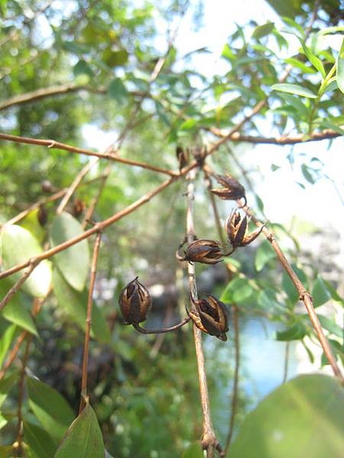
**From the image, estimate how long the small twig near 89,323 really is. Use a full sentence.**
The longest visible dimension of the small twig near 89,323 is 39 mm.

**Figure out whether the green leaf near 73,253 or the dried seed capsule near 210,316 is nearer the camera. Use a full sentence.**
Comparing the dried seed capsule near 210,316 with the green leaf near 73,253, the nearer to the camera is the dried seed capsule.

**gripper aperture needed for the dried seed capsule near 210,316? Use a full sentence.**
Measured across, the dried seed capsule near 210,316 comes to 7 mm.

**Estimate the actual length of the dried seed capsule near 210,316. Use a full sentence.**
A ruler laid along the dried seed capsule near 210,316 would read about 11 mm.

